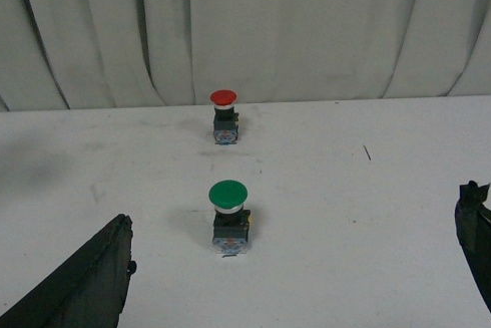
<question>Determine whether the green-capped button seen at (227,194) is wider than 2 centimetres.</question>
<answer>yes</answer>
